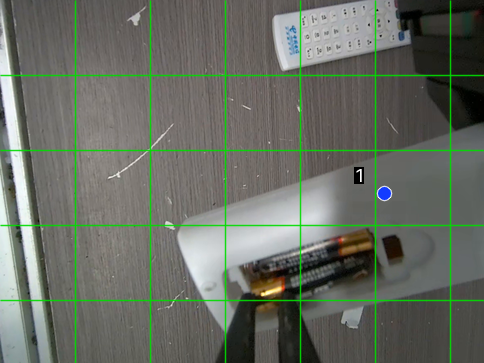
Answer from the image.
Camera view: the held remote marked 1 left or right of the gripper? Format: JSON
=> {"value": "right"}
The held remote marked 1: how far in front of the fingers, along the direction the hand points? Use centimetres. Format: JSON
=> {"value_cm": 0.8}
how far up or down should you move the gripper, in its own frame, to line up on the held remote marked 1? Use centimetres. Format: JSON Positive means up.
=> {"up_cm": 3.8}
